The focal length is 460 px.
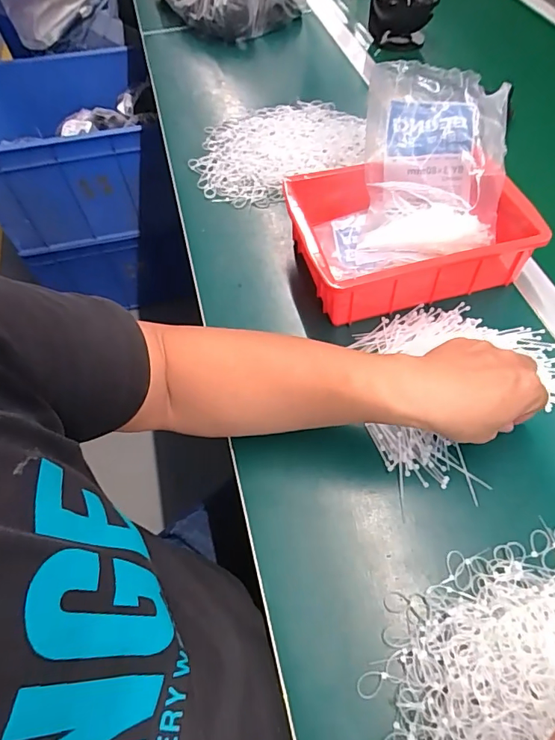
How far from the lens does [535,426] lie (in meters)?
0.418

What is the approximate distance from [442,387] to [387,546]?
0.452 ft

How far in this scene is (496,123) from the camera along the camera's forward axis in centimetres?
49.0

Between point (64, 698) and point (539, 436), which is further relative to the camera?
point (539, 436)

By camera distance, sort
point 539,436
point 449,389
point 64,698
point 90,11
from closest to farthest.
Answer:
1. point 64,698
2. point 449,389
3. point 539,436
4. point 90,11

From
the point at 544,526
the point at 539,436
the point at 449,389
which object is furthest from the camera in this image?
the point at 539,436

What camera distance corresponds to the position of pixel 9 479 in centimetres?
20.5

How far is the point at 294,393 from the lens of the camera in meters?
0.351

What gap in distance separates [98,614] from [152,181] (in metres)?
1.107

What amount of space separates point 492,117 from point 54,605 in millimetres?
585

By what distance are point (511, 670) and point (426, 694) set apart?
58mm

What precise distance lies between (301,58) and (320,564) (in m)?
0.928

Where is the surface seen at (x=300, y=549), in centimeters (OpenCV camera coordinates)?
(1.9, 14.0, 37.1)

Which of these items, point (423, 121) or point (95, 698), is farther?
point (423, 121)

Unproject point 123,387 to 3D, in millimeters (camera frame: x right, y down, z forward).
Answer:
(-104, 11, 323)

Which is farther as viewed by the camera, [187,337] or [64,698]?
[187,337]

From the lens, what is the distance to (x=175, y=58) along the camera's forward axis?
2.827 ft

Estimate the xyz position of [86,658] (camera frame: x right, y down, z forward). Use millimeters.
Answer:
(-79, 121, 205)

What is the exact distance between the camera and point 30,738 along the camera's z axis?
0.580ft

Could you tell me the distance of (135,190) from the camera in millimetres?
1169

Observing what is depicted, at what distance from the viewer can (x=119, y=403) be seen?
0.325 metres

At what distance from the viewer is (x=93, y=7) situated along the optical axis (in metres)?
1.345

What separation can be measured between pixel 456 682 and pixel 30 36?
5.717ft
